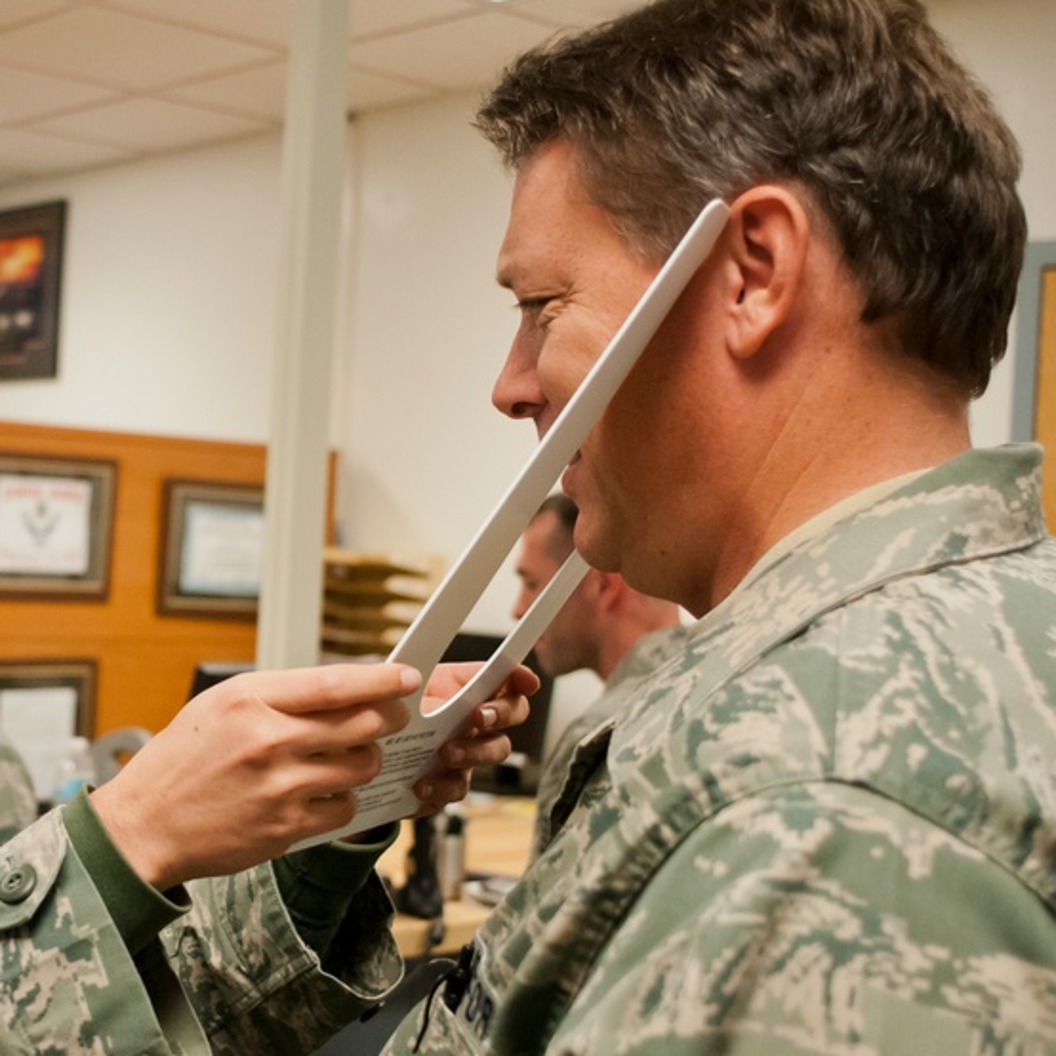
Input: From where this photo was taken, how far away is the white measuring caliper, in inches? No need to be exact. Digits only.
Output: 47
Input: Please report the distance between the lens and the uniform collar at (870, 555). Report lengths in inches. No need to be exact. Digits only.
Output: 45
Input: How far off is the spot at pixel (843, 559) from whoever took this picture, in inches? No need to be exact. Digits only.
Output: 46
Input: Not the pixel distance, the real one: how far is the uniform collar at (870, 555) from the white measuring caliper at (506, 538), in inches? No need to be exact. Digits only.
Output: 7
